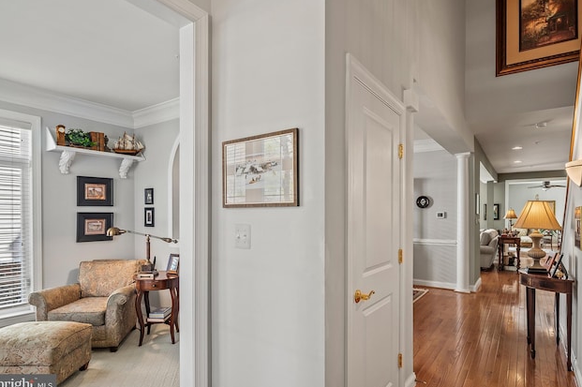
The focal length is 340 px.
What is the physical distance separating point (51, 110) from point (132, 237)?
6.18 feet

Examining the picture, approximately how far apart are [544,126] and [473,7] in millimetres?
2136

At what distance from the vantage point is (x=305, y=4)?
152cm

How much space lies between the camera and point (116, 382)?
8.98ft

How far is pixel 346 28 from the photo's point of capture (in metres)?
1.65

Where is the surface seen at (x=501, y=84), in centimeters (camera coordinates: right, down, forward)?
(305, -157, 495)

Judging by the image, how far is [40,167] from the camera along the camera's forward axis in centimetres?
397

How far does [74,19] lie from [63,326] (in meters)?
2.43

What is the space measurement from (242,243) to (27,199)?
139 inches

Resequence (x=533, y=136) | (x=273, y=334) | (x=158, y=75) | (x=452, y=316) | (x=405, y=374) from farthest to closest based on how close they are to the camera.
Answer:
(x=533, y=136)
(x=452, y=316)
(x=158, y=75)
(x=405, y=374)
(x=273, y=334)

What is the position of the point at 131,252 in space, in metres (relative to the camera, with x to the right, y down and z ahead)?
(-2.24, 0.83, 4.80)

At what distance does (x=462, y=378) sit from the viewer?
2.73 m

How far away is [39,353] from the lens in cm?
255

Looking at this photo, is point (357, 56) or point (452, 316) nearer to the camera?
point (357, 56)

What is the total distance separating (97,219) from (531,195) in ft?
46.1

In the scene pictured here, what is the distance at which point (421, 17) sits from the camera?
298cm

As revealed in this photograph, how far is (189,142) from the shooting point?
1.77 meters

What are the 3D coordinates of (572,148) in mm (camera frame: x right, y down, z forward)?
(2598, -415, 3154)

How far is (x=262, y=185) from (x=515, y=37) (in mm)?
5126

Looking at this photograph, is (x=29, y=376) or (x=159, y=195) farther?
(x=159, y=195)

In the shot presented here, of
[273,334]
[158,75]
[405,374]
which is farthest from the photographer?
[158,75]

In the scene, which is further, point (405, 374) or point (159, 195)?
point (159, 195)

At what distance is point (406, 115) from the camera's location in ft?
8.25
